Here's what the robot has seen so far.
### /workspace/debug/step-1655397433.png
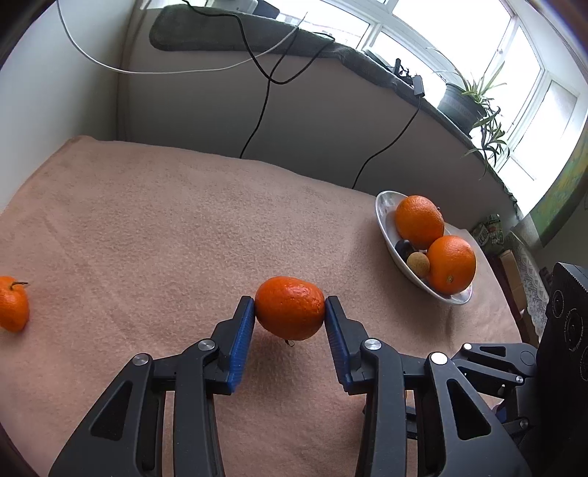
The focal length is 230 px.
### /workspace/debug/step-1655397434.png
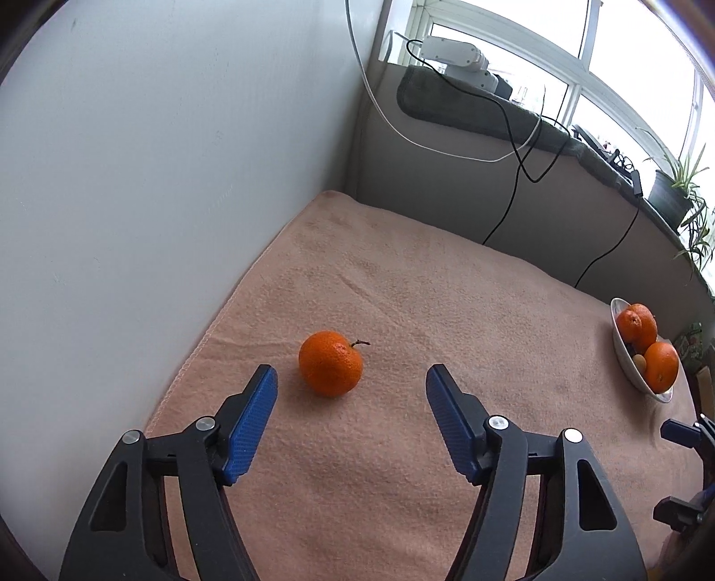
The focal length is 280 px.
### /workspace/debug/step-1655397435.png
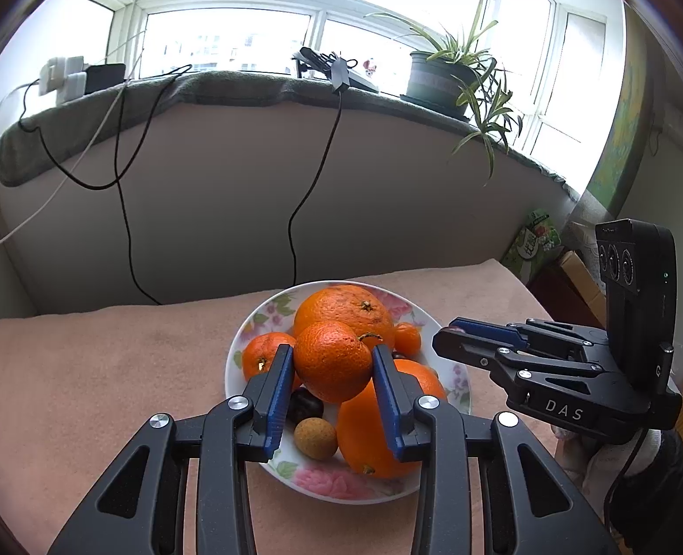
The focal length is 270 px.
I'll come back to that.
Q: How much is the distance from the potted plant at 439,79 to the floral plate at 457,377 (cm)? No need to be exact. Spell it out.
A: forty-seven centimetres
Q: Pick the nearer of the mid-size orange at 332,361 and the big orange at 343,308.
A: the mid-size orange
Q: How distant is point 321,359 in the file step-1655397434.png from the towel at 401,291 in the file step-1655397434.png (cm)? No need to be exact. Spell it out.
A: eleven centimetres
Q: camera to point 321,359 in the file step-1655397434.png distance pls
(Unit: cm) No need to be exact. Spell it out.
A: fourteen centimetres
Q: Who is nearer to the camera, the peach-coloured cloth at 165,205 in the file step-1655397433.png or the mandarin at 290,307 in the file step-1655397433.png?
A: the mandarin
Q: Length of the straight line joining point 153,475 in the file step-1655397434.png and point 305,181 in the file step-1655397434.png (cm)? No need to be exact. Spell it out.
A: twenty-seven centimetres
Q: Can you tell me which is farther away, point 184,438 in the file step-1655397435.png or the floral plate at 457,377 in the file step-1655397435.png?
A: the floral plate at 457,377 in the file step-1655397435.png
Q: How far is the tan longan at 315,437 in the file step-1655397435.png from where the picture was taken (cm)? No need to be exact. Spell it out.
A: thirteen centimetres
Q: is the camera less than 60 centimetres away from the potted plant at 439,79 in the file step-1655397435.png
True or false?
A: true
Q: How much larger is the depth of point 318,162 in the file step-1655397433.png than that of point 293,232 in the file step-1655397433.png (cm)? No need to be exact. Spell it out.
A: twenty-one centimetres
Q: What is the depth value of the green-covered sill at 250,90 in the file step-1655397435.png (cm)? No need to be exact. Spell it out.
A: twenty-three centimetres
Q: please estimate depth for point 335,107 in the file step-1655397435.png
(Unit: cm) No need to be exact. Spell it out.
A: twenty-nine centimetres
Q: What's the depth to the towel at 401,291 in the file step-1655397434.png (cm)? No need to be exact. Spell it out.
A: twenty-two centimetres
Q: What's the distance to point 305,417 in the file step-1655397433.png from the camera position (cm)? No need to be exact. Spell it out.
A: eleven centimetres
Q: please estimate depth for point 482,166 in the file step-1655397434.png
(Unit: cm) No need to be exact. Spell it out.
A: thirty-six centimetres
